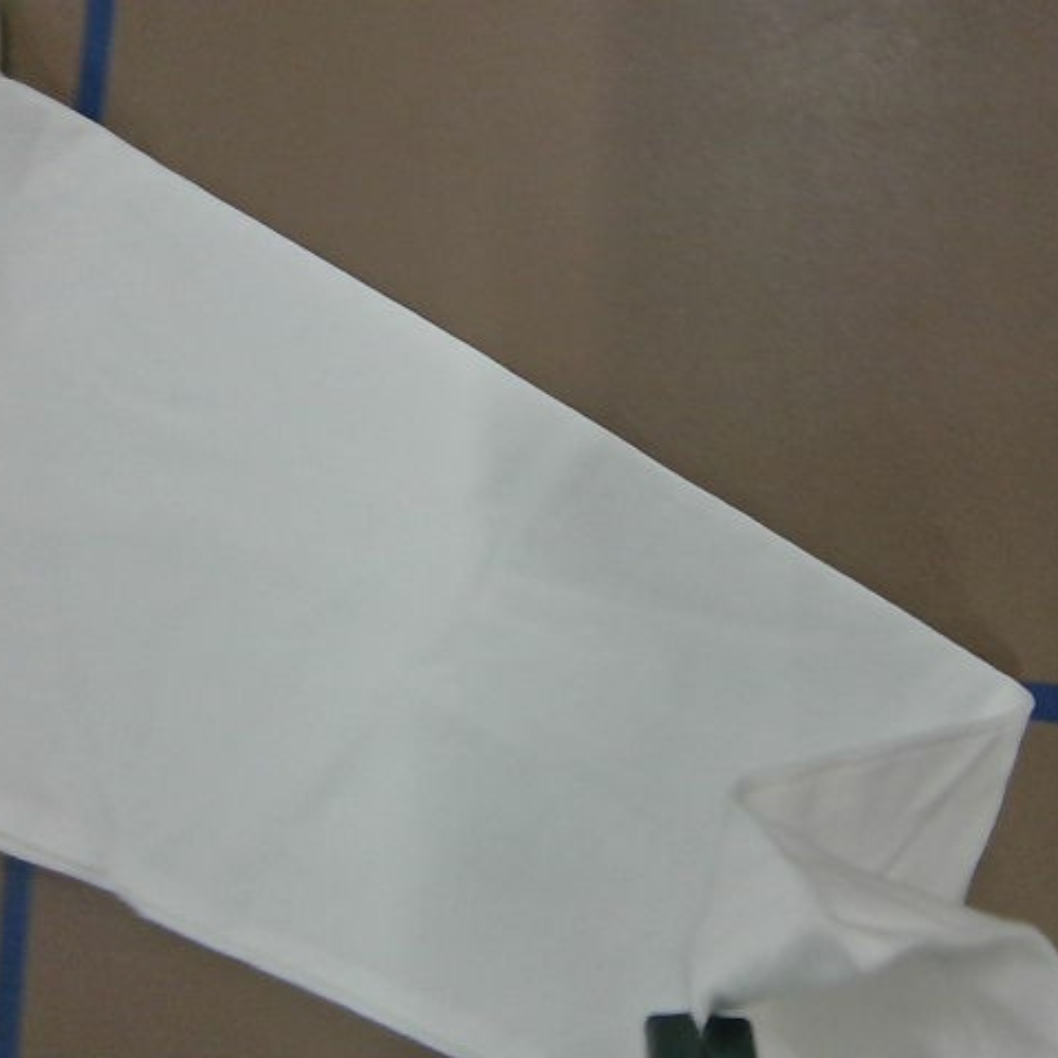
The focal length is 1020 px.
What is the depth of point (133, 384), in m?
0.311
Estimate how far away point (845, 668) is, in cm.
27.3
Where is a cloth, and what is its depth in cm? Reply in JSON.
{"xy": [316, 644], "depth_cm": 29.6}
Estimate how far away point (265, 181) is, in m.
0.309
